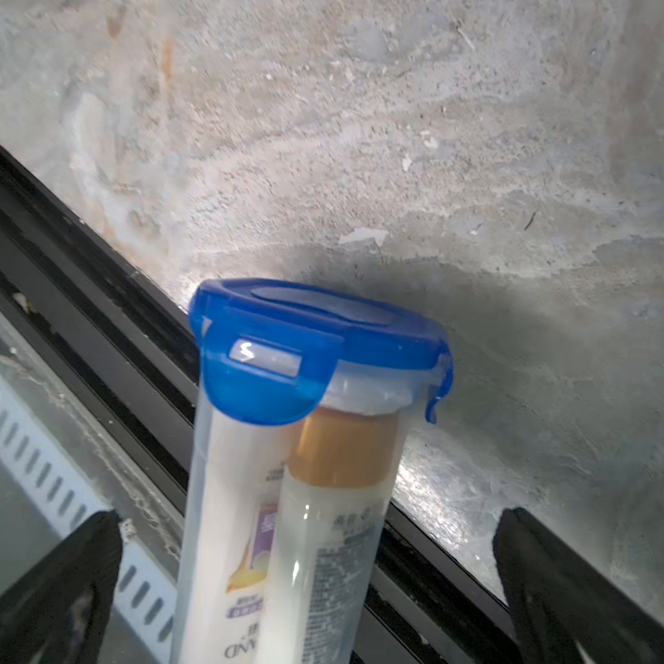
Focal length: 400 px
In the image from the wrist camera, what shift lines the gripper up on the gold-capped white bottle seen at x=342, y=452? 0.011 meters right, then 0.005 meters up.
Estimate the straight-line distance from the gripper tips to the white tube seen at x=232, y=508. 0.028 meters.
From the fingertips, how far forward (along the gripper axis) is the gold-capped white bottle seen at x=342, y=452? 0.019 meters.
